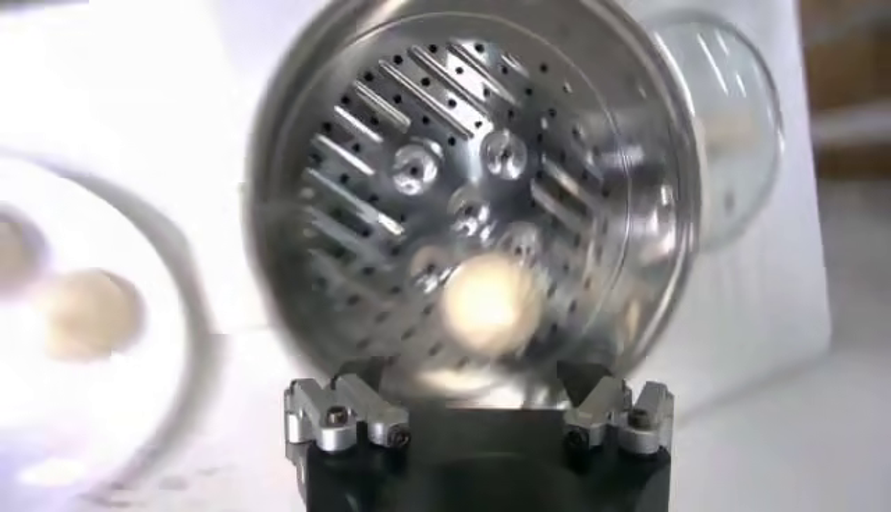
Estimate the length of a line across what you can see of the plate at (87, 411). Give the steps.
Real span ≈ 28.4 cm
Opposite edges: (94, 195), (94, 486)
Span in the image = 486 − 195 = 291 px
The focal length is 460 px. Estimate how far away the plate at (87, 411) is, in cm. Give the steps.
Distance from the camera = focal length × real span / span in the image = 460 × 28.4 / 291 = 44.9 cm
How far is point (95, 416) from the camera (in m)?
0.441
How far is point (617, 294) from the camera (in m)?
0.368
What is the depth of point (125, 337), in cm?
43.8
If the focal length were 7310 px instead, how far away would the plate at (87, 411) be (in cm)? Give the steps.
Distance from the camera = focal length × real span / span in the image = 7310 × 28.4 / 291 = 713.4 cm
